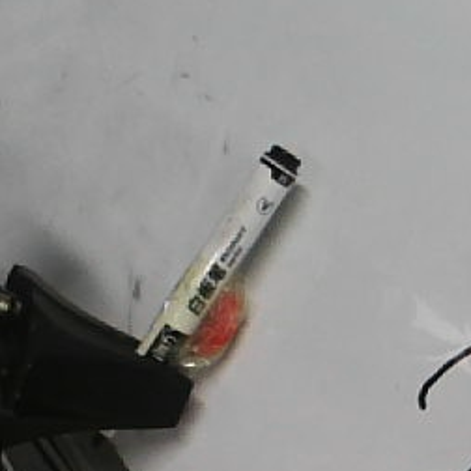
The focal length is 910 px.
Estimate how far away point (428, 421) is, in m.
0.30
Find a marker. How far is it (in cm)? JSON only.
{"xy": [242, 227], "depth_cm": 34.8}
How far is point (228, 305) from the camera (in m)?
0.35
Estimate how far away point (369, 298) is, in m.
0.33
